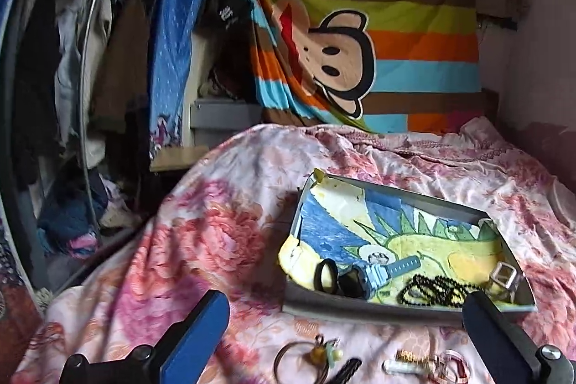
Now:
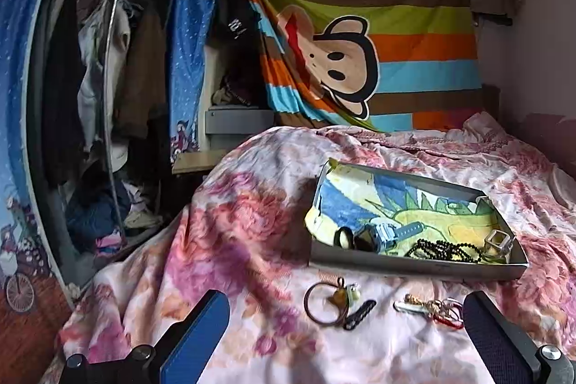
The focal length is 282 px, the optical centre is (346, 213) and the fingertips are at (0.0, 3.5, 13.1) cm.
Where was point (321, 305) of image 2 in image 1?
[296, 366]
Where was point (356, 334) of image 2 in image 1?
out of view
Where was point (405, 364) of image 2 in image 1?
out of view
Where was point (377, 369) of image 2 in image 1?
out of view
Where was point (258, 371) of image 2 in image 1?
out of view
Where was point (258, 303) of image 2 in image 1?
[219, 365]
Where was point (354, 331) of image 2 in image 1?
out of view
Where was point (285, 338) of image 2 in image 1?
out of view
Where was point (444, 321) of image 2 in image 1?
[440, 383]
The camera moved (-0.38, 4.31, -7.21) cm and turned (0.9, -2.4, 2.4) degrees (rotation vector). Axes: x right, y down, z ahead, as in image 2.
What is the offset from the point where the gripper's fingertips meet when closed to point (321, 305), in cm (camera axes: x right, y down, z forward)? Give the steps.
Match in image 1: (296, 366)
Lens distortion: too large to triangulate
Estimated depth ≈ 29.8 cm
Right of the camera ≈ -2.7 cm
Down from the camera ≈ 10.2 cm
From the fingertips = (right, down, depth) − fingertips = (-2.7, 10.2, 29.8) − (0.0, 3.5, 13.1) = (-2.7, 6.7, 16.7) cm
Between the fingers? no
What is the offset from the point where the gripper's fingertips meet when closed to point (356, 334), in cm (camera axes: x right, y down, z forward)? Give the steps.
Match in image 1: out of view, so can't triangulate
Estimated depth ≈ 27.0 cm
Right of the camera ≈ 1.0 cm
Down from the camera ≈ 12.4 cm
From the fingertips = (right, down, depth) − fingertips = (1.0, 12.4, 27.0) − (0.0, 3.5, 13.1) = (1.0, 8.9, 13.9) cm
Between the fingers? no
